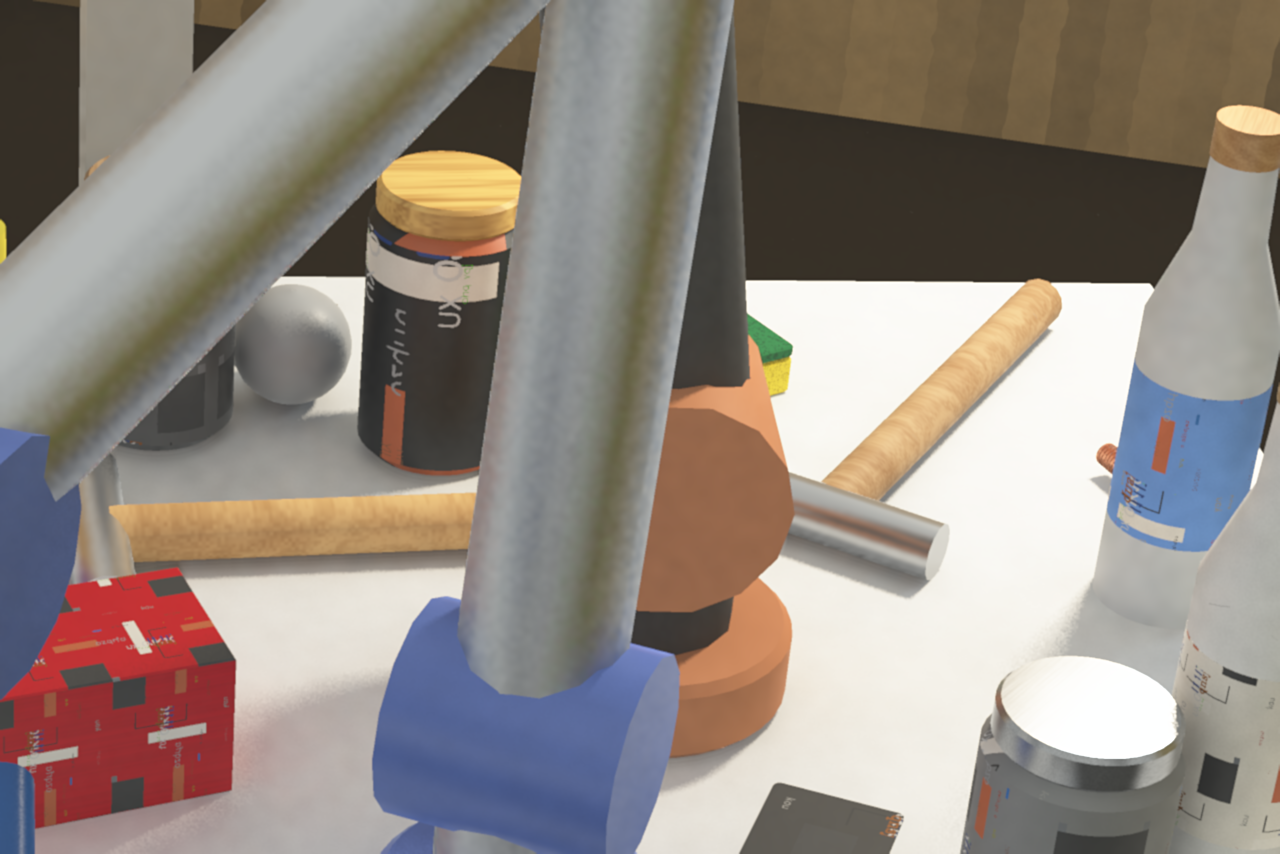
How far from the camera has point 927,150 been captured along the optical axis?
3695mm

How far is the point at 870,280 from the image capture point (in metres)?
3.377

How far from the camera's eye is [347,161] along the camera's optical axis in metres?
0.933

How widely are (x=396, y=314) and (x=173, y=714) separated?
279mm

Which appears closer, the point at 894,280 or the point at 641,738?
the point at 641,738

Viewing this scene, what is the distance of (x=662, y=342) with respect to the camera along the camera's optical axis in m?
1.047

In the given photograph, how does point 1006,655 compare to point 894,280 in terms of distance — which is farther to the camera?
point 894,280

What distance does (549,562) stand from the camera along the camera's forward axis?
105.9 cm

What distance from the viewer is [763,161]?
3625 millimetres

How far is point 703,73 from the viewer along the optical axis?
1.018 meters

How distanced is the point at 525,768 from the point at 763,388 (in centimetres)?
25.5

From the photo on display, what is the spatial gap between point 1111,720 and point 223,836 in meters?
0.337

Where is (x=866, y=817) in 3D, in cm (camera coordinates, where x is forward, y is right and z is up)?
(125.3, 8.9, -15.4)

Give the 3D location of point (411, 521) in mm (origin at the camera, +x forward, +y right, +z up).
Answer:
(1383, -99, -41)

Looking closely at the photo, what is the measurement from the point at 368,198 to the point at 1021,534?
2057 mm

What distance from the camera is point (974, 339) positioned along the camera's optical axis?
1577 millimetres

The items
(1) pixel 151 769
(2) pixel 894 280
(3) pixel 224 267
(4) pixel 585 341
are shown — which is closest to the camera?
(3) pixel 224 267
